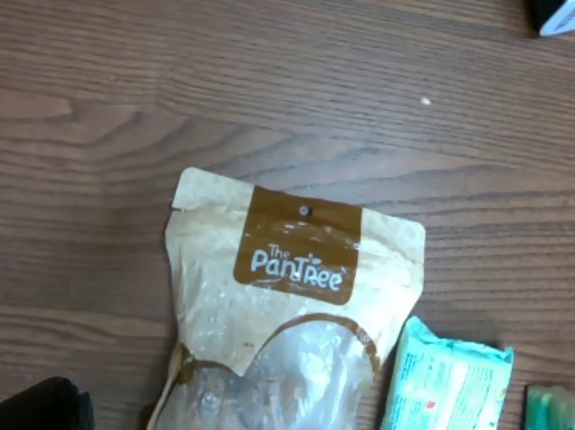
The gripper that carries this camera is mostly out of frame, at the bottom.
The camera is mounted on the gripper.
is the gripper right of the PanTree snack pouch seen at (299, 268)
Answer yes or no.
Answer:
Yes.
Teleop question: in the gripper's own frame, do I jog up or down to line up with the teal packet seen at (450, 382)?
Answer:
Down.
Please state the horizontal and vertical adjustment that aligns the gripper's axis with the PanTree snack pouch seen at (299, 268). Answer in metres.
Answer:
0.014m to the left / 0.073m down.
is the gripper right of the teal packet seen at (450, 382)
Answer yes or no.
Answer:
No.
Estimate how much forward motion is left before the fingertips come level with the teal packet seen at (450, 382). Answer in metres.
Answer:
0.162m.
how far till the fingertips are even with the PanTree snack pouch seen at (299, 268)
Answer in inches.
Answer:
7.0in.
